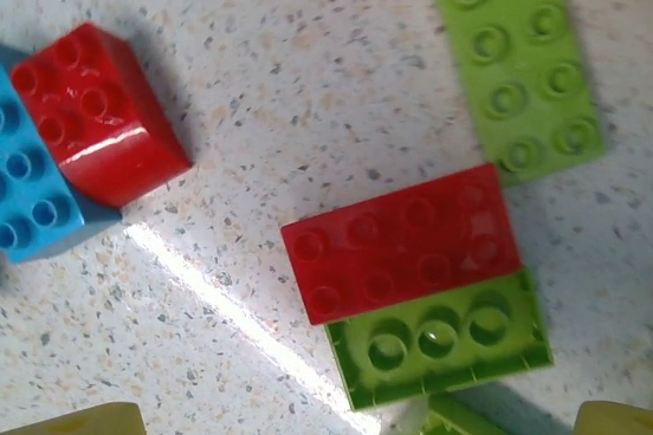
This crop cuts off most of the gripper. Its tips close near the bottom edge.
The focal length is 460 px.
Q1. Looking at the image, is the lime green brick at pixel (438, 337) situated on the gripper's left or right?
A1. Right.

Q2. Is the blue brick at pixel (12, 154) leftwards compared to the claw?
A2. Yes.

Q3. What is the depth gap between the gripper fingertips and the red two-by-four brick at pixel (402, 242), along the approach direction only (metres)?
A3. 0.051 m.

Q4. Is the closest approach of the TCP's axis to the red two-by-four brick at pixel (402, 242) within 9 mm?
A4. No.

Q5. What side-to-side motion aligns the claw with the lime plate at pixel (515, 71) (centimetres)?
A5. 4.5 cm to the right.

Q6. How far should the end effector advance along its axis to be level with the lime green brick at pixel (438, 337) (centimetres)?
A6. 5.1 cm.

